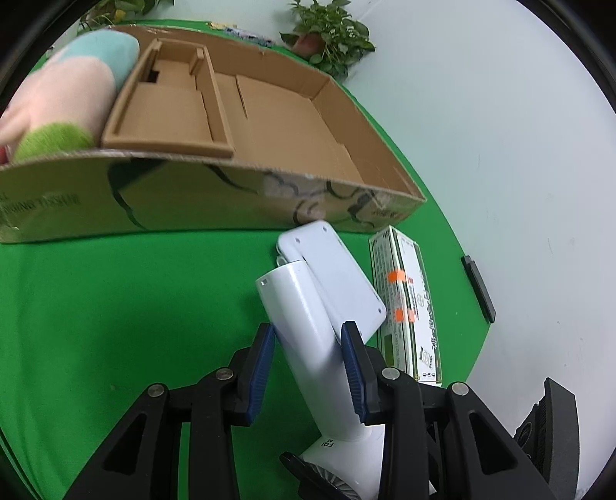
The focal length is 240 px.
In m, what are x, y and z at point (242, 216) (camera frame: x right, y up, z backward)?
(-0.054, 0.039, -0.177)

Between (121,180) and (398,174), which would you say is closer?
(121,180)

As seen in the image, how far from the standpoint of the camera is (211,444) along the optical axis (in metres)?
0.044

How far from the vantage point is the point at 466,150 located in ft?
1.687

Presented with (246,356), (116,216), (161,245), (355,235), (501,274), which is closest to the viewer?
(246,356)

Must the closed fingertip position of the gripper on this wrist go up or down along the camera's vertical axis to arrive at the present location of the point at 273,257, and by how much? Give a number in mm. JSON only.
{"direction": "up", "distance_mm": 42}

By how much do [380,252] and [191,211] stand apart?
0.690 feet

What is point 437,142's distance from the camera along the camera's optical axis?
22.60 inches

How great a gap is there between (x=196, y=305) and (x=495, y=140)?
30.22 inches

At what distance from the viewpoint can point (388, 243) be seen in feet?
0.880

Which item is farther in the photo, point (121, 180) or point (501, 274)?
point (501, 274)

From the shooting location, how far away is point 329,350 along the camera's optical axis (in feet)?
0.372

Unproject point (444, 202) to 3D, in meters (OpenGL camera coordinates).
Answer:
(0.404, 0.195, -0.612)

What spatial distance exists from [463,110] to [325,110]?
1.559 feet

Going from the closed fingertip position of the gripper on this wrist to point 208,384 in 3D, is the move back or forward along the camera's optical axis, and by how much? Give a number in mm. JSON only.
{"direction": "back", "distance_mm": 64}

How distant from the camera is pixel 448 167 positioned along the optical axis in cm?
57.3

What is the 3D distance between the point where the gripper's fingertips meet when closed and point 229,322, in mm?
60

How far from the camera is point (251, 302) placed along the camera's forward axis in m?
0.168

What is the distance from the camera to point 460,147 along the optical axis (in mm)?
527

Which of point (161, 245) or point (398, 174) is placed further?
point (398, 174)

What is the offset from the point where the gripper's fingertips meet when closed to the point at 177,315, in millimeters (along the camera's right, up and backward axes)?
(-87, 3, -3)

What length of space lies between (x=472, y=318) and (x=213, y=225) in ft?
1.693

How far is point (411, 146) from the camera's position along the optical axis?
2.107 ft

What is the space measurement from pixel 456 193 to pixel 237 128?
0.623 m

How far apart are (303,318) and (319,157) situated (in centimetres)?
25.9

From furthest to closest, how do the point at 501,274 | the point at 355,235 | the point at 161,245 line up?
the point at 501,274 → the point at 355,235 → the point at 161,245

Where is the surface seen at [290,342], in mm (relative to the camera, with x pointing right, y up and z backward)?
(-10, -39, -116)
